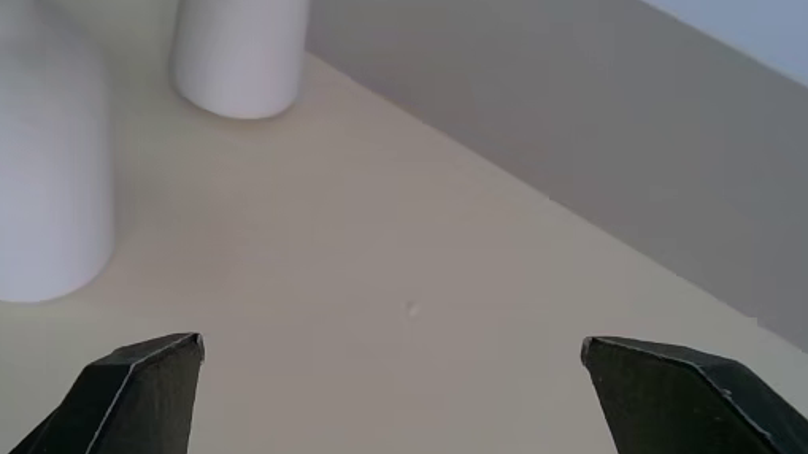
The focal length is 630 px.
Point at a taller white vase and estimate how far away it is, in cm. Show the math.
Pixel: (243, 23)
Opposite edges: (179, 2), (308, 19)
Apparent size = √((308 − 179)² + (19 − 2)²) = 130 px
Actual size ≈ 7.3 cm
Distance = focal length × actual size / apparent size = 630 × 7.3 / 130 = 35.4 cm
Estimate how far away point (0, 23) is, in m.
0.195
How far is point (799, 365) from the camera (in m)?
0.417
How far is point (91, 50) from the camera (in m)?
0.230
